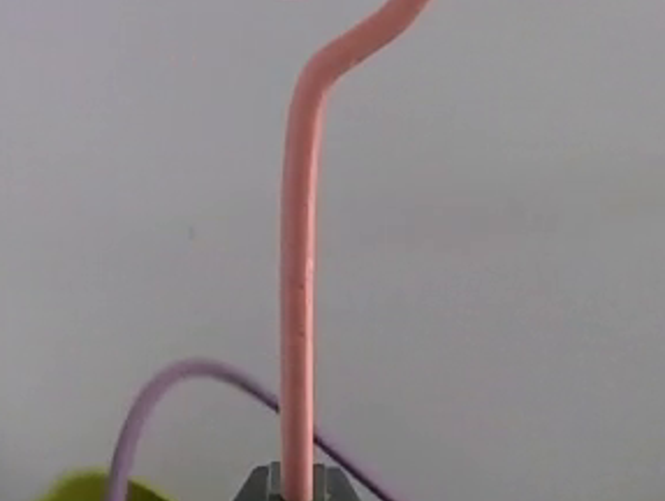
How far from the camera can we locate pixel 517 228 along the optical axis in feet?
2.499

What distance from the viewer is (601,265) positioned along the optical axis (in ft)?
2.480

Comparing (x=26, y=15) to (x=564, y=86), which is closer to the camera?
(x=564, y=86)

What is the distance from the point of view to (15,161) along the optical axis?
0.830 meters

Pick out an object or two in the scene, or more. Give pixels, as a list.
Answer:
- hanger (300,272)

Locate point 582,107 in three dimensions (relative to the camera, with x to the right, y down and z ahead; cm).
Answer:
(19.5, -10.9, 73.8)

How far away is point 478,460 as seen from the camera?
31.52 inches

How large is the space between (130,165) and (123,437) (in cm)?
24.8

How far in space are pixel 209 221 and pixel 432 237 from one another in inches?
7.65

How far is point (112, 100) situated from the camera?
804 mm

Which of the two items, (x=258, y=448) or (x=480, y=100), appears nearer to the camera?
(x=480, y=100)

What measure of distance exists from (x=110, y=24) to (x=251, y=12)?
12.4 cm

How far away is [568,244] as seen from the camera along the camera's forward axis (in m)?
0.757

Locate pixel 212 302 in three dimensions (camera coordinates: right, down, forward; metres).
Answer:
(-0.109, 0.048, 0.818)

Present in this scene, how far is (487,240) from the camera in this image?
2.516 ft

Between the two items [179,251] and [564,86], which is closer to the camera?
[564,86]

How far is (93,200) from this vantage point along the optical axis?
2.699 feet
